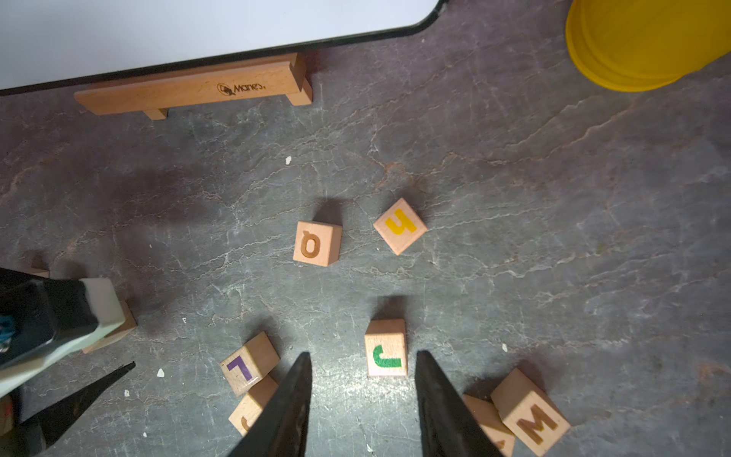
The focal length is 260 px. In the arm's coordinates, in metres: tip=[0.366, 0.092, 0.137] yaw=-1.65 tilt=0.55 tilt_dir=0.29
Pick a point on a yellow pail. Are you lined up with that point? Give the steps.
Yellow pail: pixel (638, 43)
Where the gripper would land: (394, 295)
Gap right in the image ≈ 0.148 m
Gap up in the image ≈ 0.155 m
Image right, in the arm's axes = (cos(yaw), sin(yaw)) = (cos(-1.65), sin(-1.65)) = (-0.079, -0.997)
Image up, in the arm's axes = (-sin(yaw), cos(yaw)) = (0.997, -0.079)
Move = gap right × image right + gap up × image up = 0.148 × (-0.079, -0.997) + 0.155 × (0.997, -0.079) = (0.143, -0.160) m
New position = tip + move = (0.366, 0.092) + (0.143, -0.160) = (0.509, -0.068) m
Distance to move = √(0.143² + (-0.160)²) = 0.215 m
Lined up (within 0.02 m)? 0.215 ≥ 0.02, so no
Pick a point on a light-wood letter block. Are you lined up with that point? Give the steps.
Light-wood letter block: pixel (531, 416)
Where the gripper would land: (394, 295)
Gap right in the image ≈ 0.093 m
Gap up in the image ≈ -0.065 m
Image right, in the arm's axes = (cos(yaw), sin(yaw)) = (cos(-1.65), sin(-1.65)) = (-0.079, -0.997)
Image up, in the arm's axes = (-sin(yaw), cos(yaw)) = (0.997, -0.079)
Move = gap right × image right + gap up × image up = 0.093 × (-0.079, -0.997) + (-0.065) × (0.997, -0.079) = (-0.072, -0.088) m
New position = tip + move = (0.366, 0.092) + (-0.072, -0.088) = (0.294, 0.004) m
Distance to move = √((-0.072)² + (-0.088)²) = 0.114 m
Lined up (within 0.02 m)? 0.114 ≥ 0.02, so no
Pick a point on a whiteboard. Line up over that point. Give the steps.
Whiteboard: pixel (62, 39)
Where the gripper would land: (394, 295)
Gap right in the image ≈ -0.235 m
Gap up in the image ≈ 0.179 m
Image right, in the arm's axes = (cos(yaw), sin(yaw)) = (cos(-1.65), sin(-1.65)) = (-0.079, -0.997)
Image up, in the arm's axes = (-sin(yaw), cos(yaw)) = (0.997, -0.079)
Move = gap right × image right + gap up × image up = -0.235 × (-0.079, -0.997) + 0.179 × (0.997, -0.079) = (0.197, 0.220) m
New position = tip + move = (0.366, 0.092) + (0.197, 0.220) = (0.563, 0.312) m
Distance to move = √(0.197² + 0.220²) = 0.295 m
Already lined up (within 0.02 m)? 0.295 ≥ 0.02, so no
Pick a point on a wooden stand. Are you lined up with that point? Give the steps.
Wooden stand: pixel (265, 77)
Where the gripper would land: (394, 295)
Gap right in the image ≈ -0.084 m
Gap up in the image ≈ 0.150 m
Image right, in the arm's axes = (cos(yaw), sin(yaw)) = (cos(-1.65), sin(-1.65)) = (-0.079, -0.997)
Image up, in the arm's axes = (-sin(yaw), cos(yaw)) = (0.997, -0.079)
Move = gap right × image right + gap up × image up = -0.084 × (-0.079, -0.997) + 0.150 × (0.997, -0.079) = (0.156, 0.072) m
New position = tip + move = (0.366, 0.092) + (0.156, 0.072) = (0.522, 0.164) m
Distance to move = √(0.156² + 0.072²) = 0.172 m
Lined up (within 0.02 m)? 0.172 ≥ 0.02, so no
